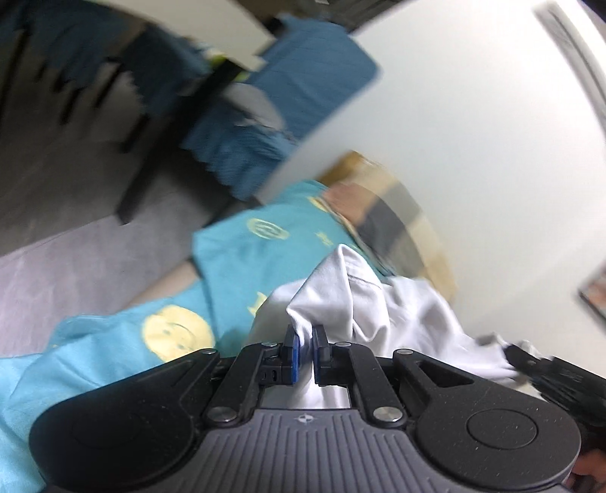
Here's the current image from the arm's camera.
[request] Tell me whether the spot at <329, 211> is closer to the camera than the spot at <438, 284>. Return a boolean.
[reply] True
[request] Who is nearer to the camera, the spot at <217, 319> or the spot at <506, 262>?
[reply] the spot at <217, 319>
[request] What depth would a depth sensor at the camera report for the spot at <406, 107>?
[reply] About 1065 mm from the camera.
[request] Seen from the camera, which is farther off, the spot at <264, 283> or the spot at <525, 282>?
[reply] Looks like the spot at <525, 282>.
[request] how far away is the spot at <217, 319> from the spot at <525, 282>
[reply] It comes to 1600 mm.
